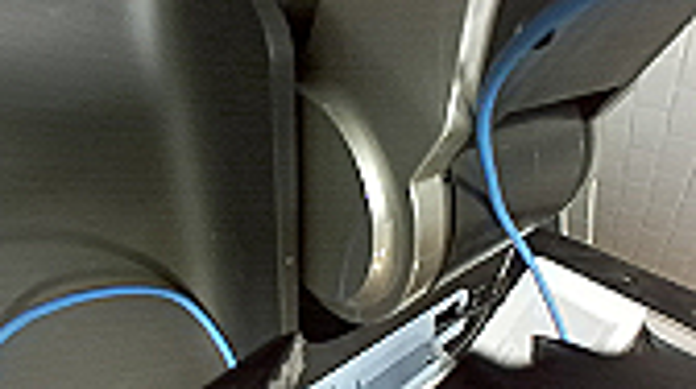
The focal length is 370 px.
Q1. 1 meter — is the surface at (573,295) closer than that to the camera?
[1] Yes
[2] No
A1. [1]

Q2. How far does the surface at (420,271) lie from the point of view of this shot?
[1] 0.140 meters
[2] 0.255 meters
[3] 0.076 meters
A2. [1]

Q3. quick q: the surface at (478,138) farther from cam than the surface at (540,122)?
[1] Yes
[2] No
A3. [2]

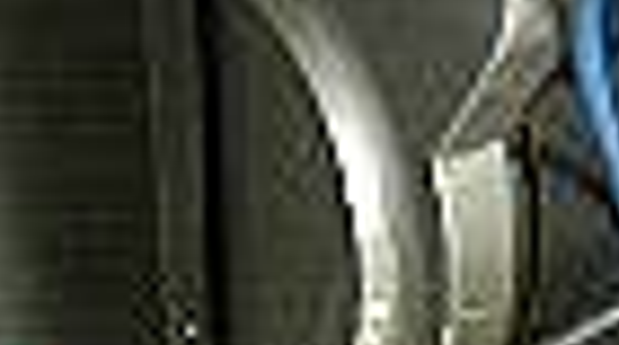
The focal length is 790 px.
Q4. 0.13 meters — is the surface at (22,225) closer than that to the camera?
[1] Yes
[2] No
A4. [2]

Q5. How far does the surface at (322,39) lie from the point of view of this shot?
[1] 0.356 meters
[2] 0.083 meters
[3] 0.135 meters
[4] 0.219 meters
A5. [3]

Q6. quick q: the surface at (588,39) farther from cam than the surface at (66,172)?
[1] No
[2] Yes
A6. [1]

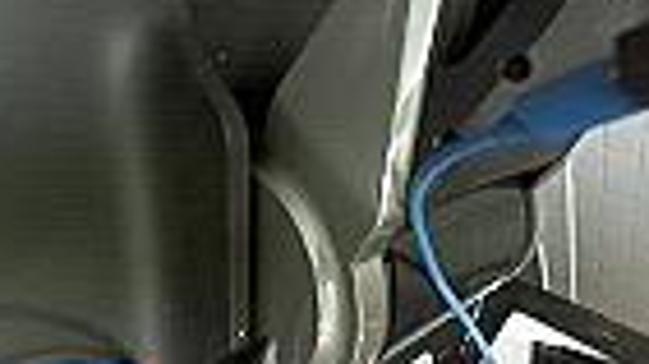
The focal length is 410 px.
Q7. 0.28 meters — is the surface at (393,329) closer than that to the camera?
[1] No
[2] Yes
A7. [2]

Q8. How far does the surface at (278,228) lie from the point of view of this shot?
[1] 0.353 meters
[2] 0.173 meters
[3] 0.085 meters
A8. [2]

Q9. quick q: the surface at (577,218) farther from cam than the surface at (508,232)?
[1] Yes
[2] No
A9. [1]

